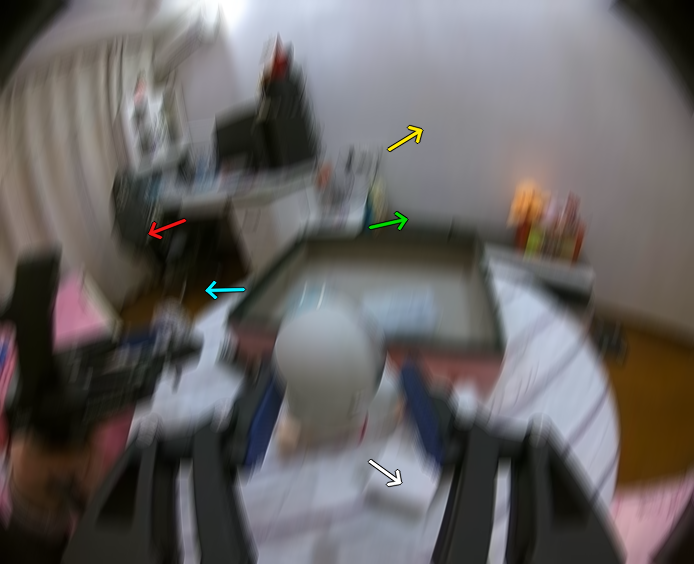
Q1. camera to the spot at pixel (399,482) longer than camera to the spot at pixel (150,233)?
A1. No

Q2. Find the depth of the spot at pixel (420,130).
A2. 1.12 meters

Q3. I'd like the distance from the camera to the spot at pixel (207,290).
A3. 1.85 meters

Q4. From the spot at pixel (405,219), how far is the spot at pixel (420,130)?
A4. 0.51 meters

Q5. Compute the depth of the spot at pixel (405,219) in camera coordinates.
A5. 1.43 meters

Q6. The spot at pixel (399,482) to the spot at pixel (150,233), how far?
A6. 1.91 meters

